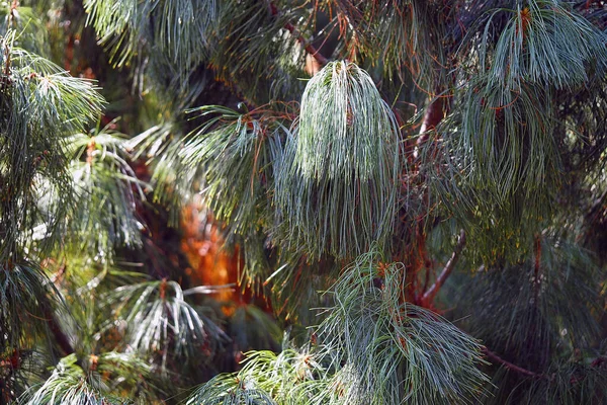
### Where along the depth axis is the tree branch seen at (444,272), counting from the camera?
I'd say 1.55m.

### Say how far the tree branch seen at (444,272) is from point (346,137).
About 0.37m.

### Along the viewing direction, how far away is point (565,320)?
The depth is 1.58m.

